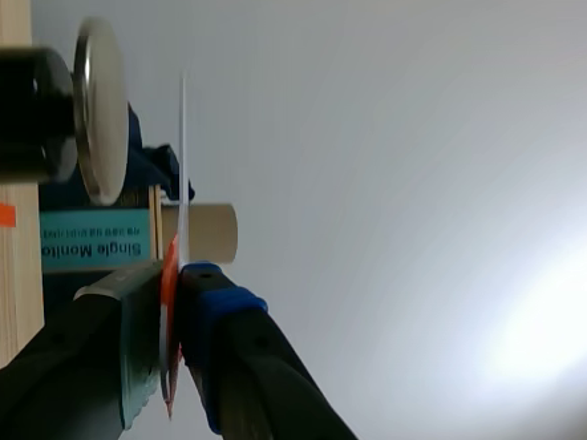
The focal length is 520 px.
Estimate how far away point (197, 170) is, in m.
1.177
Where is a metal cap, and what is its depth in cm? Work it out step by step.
Pixel: (100, 96)
Opposite edges: (95, 19), (105, 203)
Size in the image = √((105 − 95)² + (203 − 19)²) = 184 px
Physical size ≈ 4.8 cm
Depth = focal length × physical size / size in the image = 520 × 4.8 / 184 = 13.6 cm
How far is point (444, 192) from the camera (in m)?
1.236
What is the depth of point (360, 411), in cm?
199.6
